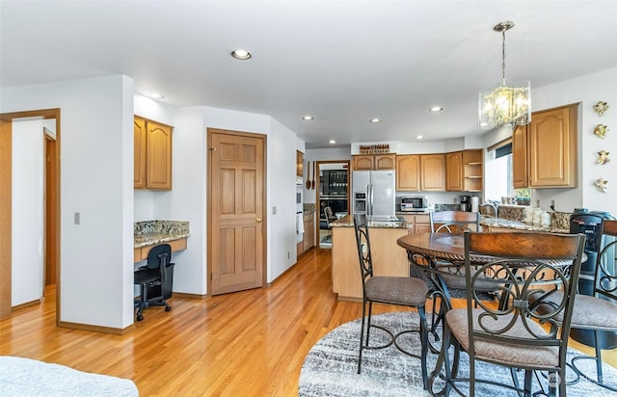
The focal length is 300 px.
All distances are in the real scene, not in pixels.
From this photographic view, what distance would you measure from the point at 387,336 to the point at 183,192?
111 inches

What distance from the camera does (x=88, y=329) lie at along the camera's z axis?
2781 millimetres

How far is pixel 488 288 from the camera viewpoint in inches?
83.0

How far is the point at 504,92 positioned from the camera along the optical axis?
7.02ft

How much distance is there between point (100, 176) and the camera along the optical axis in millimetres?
2768

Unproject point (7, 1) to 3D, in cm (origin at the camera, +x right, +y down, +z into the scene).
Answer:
(-169, -111, 167)

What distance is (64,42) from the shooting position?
2.14 m

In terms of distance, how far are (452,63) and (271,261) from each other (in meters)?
3.16

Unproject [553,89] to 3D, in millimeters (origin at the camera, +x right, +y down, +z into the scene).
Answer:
(2503, -1116, 3043)

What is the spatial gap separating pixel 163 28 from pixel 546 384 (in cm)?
339

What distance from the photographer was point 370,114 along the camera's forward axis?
4047mm

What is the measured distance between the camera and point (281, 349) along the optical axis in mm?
2408

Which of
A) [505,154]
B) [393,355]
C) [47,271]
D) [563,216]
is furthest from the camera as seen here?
[505,154]

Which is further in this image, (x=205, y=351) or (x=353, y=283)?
(x=353, y=283)

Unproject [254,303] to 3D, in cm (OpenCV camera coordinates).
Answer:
(-64, 123, 350)

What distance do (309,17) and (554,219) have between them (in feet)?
10.9

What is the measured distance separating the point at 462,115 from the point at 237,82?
3080 mm

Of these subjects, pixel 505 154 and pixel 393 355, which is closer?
pixel 393 355

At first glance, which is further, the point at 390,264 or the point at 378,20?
the point at 390,264

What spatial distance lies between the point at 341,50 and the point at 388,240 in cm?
213

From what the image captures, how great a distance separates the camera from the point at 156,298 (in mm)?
3221

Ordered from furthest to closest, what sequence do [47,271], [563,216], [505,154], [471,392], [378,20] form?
[505,154], [47,271], [563,216], [378,20], [471,392]

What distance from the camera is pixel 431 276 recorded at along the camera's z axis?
1992mm
